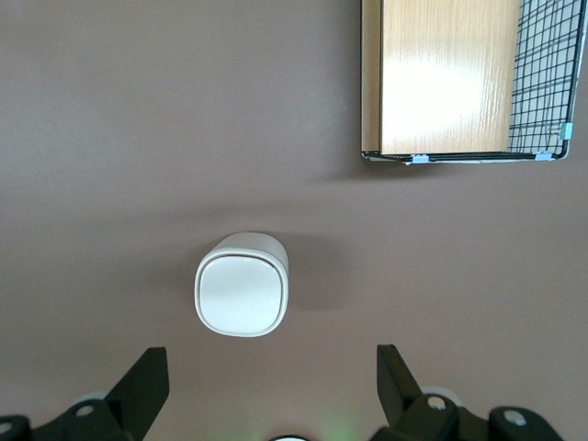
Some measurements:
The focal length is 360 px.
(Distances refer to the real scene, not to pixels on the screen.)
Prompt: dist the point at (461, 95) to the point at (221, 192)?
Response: roughly 38.5 cm

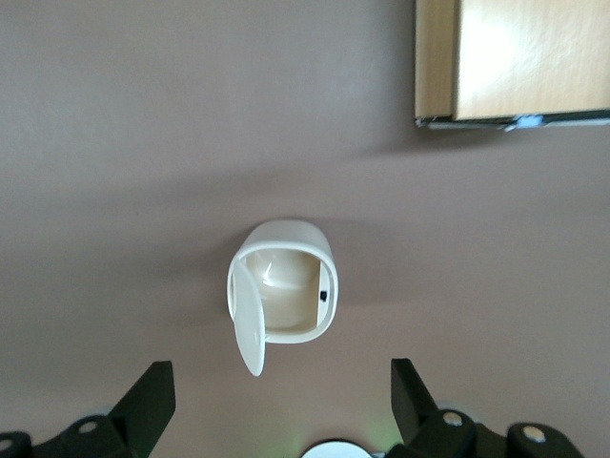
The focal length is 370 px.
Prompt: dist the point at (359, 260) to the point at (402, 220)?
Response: roughly 8.7 cm

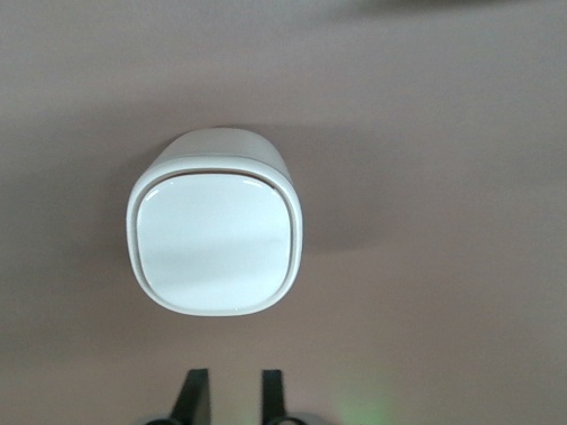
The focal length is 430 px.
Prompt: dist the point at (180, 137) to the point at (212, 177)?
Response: roughly 12.1 cm

